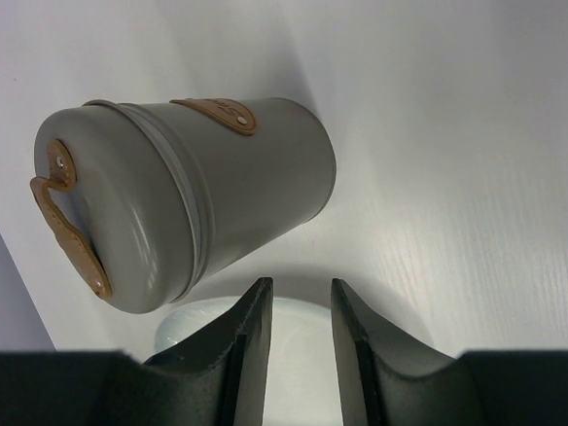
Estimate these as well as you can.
(1) distance from fingertips to the grey cylinder (mm)? No need to be exact. Answer in JSON.
Solution: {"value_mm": 66}
(2) Distance the end effector must still advance to come level with the tan handle at pixel (62, 179) (mm)? No need to be exact. Answer in JSON.
Solution: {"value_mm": 47}
(3) Is the tan handle at pixel (62, 179) to your left, gripper-wise? Answer in JSON.
Solution: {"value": true}
